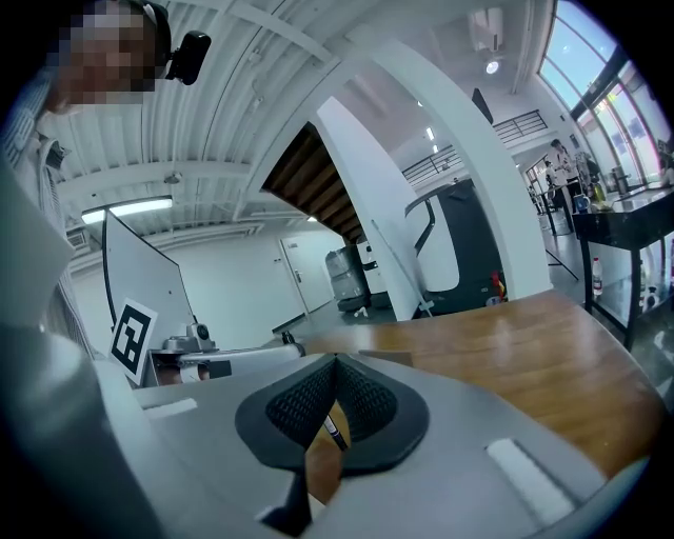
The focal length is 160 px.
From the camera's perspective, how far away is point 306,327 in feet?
8.810

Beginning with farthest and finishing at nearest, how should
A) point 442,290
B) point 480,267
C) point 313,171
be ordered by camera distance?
point 313,171, point 442,290, point 480,267

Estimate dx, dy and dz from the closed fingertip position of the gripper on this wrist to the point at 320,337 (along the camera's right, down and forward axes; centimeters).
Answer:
(-8.0, 28.0, 65.7)

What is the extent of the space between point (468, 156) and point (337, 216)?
2490 mm

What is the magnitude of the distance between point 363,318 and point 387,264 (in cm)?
105.7

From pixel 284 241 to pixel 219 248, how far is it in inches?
58.95

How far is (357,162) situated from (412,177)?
5.106 m

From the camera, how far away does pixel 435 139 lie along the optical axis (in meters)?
4.256

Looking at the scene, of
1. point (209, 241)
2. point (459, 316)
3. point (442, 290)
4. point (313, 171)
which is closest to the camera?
point (459, 316)

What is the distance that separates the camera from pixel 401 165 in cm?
526.3

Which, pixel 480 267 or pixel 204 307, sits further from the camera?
pixel 204 307

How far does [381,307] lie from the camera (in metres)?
2.063

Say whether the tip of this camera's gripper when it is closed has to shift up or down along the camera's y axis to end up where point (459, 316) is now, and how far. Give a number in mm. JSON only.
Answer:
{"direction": "down", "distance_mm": 94}

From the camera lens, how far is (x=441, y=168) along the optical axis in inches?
167.16

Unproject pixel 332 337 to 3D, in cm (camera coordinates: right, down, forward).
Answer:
(-2.7, 31.0, 71.3)

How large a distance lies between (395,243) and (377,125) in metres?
5.314

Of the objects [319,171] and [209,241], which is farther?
[209,241]

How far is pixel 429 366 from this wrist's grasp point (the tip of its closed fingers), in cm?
33.5

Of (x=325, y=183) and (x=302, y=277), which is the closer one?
(x=325, y=183)

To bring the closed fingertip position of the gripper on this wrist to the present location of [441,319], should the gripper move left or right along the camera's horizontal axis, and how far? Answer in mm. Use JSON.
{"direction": "right", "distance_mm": 360}

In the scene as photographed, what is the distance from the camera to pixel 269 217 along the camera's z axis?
113.17 inches

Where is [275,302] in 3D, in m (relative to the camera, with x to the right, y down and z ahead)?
(-1.342, 0.671, 3.244)

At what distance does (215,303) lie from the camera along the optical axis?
247.1cm

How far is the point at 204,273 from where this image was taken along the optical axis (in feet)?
8.091

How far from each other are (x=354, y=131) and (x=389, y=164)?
92.6 cm

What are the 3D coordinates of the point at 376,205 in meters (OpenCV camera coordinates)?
(0.341, -0.581, 1.324)

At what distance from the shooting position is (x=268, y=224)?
3.541 meters
